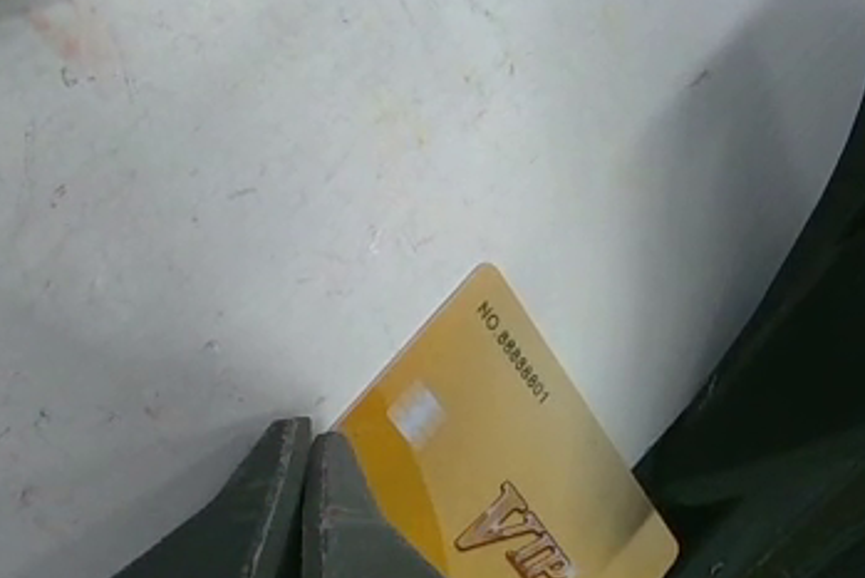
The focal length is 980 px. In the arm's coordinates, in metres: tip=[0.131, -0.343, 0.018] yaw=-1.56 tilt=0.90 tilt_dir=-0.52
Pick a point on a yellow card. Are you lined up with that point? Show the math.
Yellow card: at (491, 465)
Where the gripper would land if it went straight down: (296, 444)
Offset right in the picture: about 0.040 m
Offset up in the picture: about -0.009 m
Picture right, in the arm's axes = (cos(yaw), sin(yaw)) = (cos(-1.56), sin(-1.56)) = (0.011, -1.000)
Picture up, in the arm's axes = (-sin(yaw), cos(yaw)) = (1.000, 0.011)
Move = offset right * picture right + offset up * picture up = 0.040 * (0.011, -1.000) + (-0.009) * (1.000, 0.011) = (-0.009, -0.040) m
Target = tip + move = (0.131, -0.343) + (-0.009, -0.040) = (0.122, -0.383) m
Distance to move = sqrt((-0.009)^2 + (-0.040)^2) = 0.041 m
Lined up (within 0.02 m)? 0.041 >= 0.02, so no
